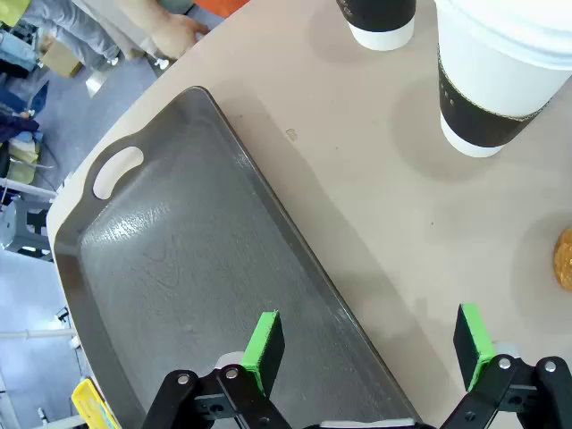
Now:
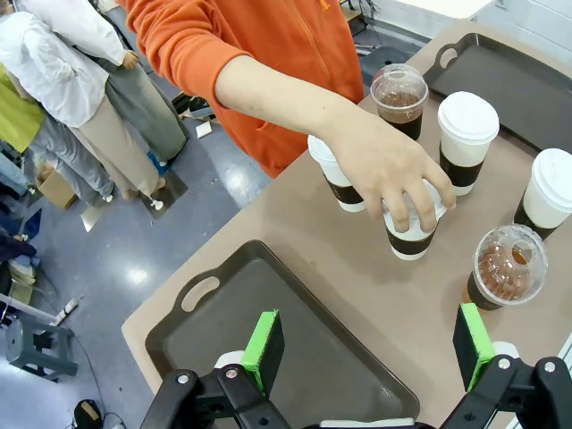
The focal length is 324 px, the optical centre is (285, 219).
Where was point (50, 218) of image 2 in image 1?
[56, 89]
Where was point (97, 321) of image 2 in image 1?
hidden
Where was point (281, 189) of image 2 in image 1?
[259, 12]
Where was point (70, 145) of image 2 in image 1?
[68, 9]
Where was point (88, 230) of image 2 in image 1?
[91, 97]
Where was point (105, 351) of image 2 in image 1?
hidden
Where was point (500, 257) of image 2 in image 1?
out of view
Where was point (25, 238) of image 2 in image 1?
[32, 113]
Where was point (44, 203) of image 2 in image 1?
[52, 75]
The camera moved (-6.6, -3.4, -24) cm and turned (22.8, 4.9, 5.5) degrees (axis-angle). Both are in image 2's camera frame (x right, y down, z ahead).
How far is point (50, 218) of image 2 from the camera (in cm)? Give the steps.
Match in image 1: (56, 89)
Lens distortion: too large to triangulate
Depth by eye ≈ 247.9 cm
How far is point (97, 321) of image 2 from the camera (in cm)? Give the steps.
Match in image 1: hidden, so can't triangulate
Depth by eye ≈ 174.0 cm
